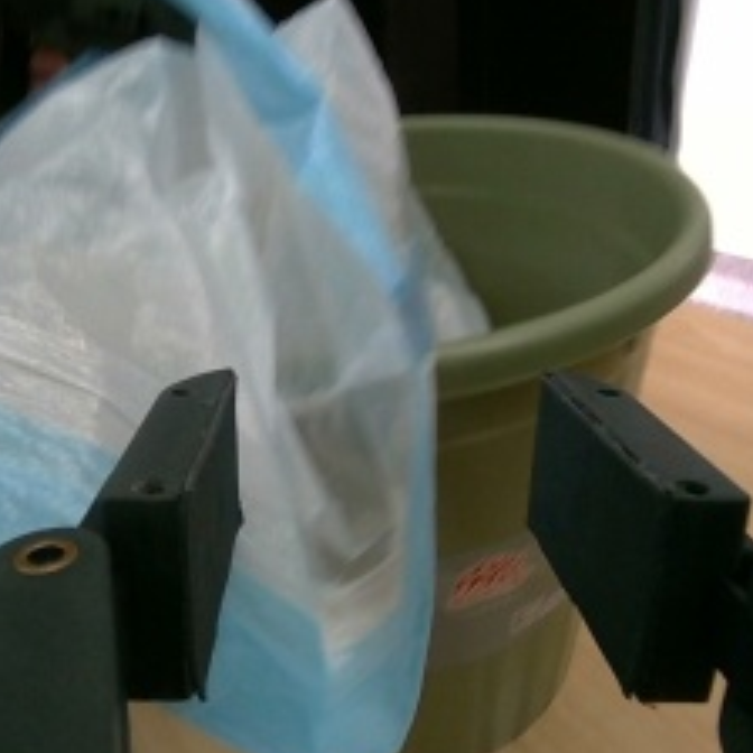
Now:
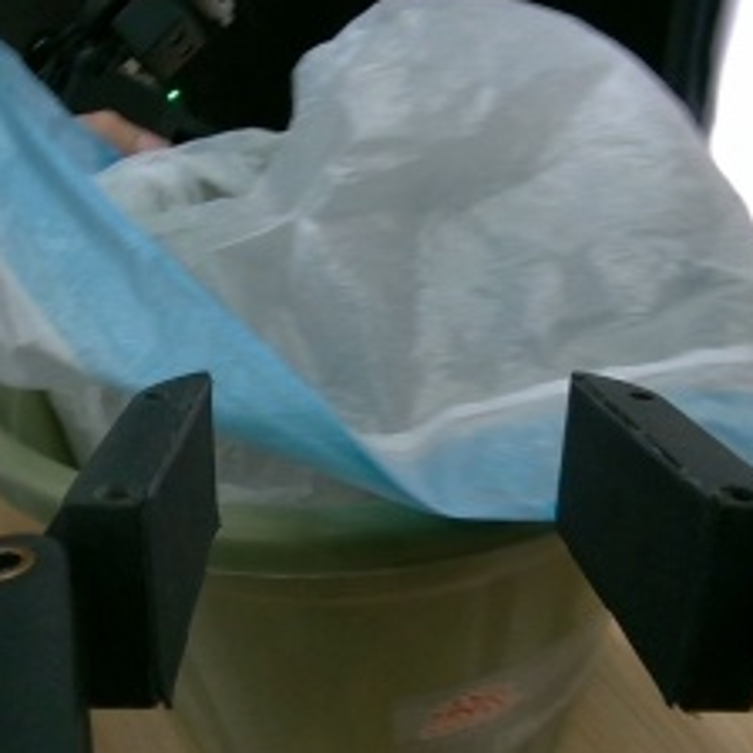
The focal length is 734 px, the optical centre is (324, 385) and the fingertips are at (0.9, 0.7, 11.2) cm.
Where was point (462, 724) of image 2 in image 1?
[483, 595]
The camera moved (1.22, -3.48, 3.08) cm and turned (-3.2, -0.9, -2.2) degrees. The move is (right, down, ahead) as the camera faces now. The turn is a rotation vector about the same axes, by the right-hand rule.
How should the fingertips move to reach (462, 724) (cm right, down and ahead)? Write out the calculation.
Match in image 1: (483, 595)
Lens distortion: small
With the camera's turn undone = (483, 595) rotated by (3.2, 0.9, 2.2) degrees = (485, 558)
Disparity in y = 558 − 724 = -166 px
Pixels from centre = 558 − 385 = 173 px
Depth = (focal length × move down − pixels from centre × move ahead) ÷ disparity = (734 × (-3.48) − 173 × 3.08) ÷ (-166) = (-2554.32 − 532.84) ÷ (-166) = -3087.16 ÷ (-166) = 18.6 cm
Right of the camera = (x − centre x) × depth ÷ focal length = (462 − 324) × 18.6 ÷ 734 = 3.5 cm
Down from the camera = (y − centre y) × depth ÷ focal length = (724 − 385) × 18.6 ÷ 734 = 8.6 cm
From the fingertips = (right, down, depth) − fingertips = (3.5, 8.6, 18.6) − (0.9, 0.7, 11.2) = (2.6, 7.9, 7.4) cm
Would closing now pinch that exact spot? no
